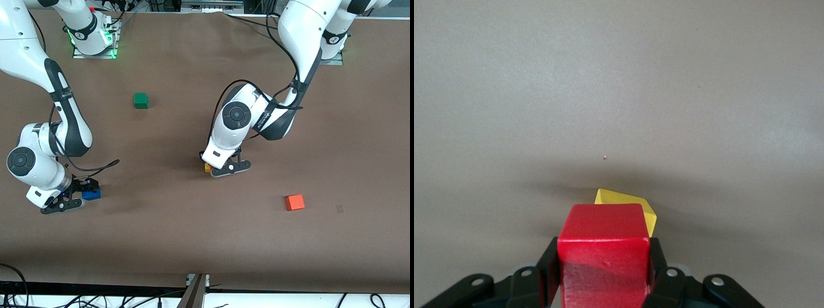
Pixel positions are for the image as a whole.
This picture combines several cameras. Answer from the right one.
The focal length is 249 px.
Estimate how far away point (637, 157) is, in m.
0.243
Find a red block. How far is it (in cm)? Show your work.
Location: (602, 257)
Edges: (558, 256), (649, 256)
Size in the image = 649 - 558 = 91 px
Real size: about 4.9 cm
Depth = focal length * real size / size in the image = 249 * 4.9 / 91 = 13.4 cm
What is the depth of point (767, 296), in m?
0.280
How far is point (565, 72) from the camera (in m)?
0.226
